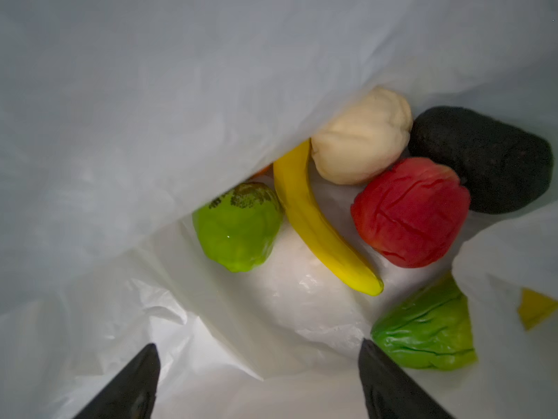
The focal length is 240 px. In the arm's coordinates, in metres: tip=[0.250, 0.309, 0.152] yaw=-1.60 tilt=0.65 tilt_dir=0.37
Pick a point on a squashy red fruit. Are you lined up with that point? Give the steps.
Squashy red fruit: at (408, 211)
Going straight down, the gripper lands at: (292, 293)
Error right in the image ≈ 0.081 m
Error up in the image ≈ 0.059 m
Image right, in the arm's axes = (cos(yaw), sin(yaw)) = (cos(-1.60), sin(-1.60)) = (-0.029, -1.000)
Image up, in the arm's axes = (-sin(yaw), cos(yaw)) = (1.000, -0.029)
Move = error right × image right + error up × image up = 0.081 × (-0.029, -1.000) + 0.059 × (1.000, -0.029) = (0.057, -0.083) m
New position = tip + move = (0.250, 0.309) + (0.057, -0.083) = (0.307, 0.226) m
Distance to move = √(0.057² + (-0.083)²) = 0.101 m
Lined up (within 0.02 m)? 0.101 ≥ 0.02, so no
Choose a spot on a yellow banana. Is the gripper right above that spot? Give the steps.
Yellow banana: at (339, 256)
Going straight down, the gripper lands at: (292, 293)
Error right in the image ≈ 0.041 m
Error up in the image ≈ 0.033 m
Image right, in the arm's axes = (cos(yaw), sin(yaw)) = (cos(-1.60), sin(-1.60)) = (-0.029, -1.000)
Image up, in the arm's axes = (-sin(yaw), cos(yaw)) = (1.000, -0.029)
Move = error right × image right + error up × image up = 0.041 × (-0.029, -1.000) + 0.033 × (1.000, -0.029) = (0.032, -0.042) m
New position = tip + move = (0.250, 0.309) + (0.032, -0.042) = (0.282, 0.267) m
Distance to move = √(0.032² + (-0.042)²) = 0.053 m
Lined up (within 0.02 m)? 0.053 ≥ 0.02, so no
